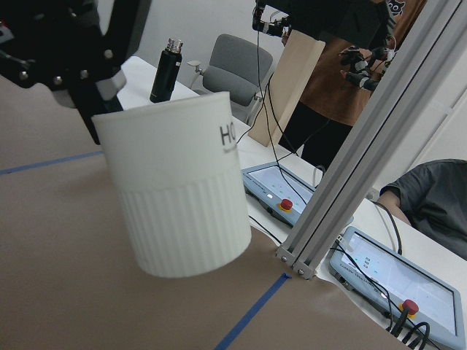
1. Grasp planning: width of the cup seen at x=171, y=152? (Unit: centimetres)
7.5 cm
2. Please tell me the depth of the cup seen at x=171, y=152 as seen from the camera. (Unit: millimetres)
184 mm
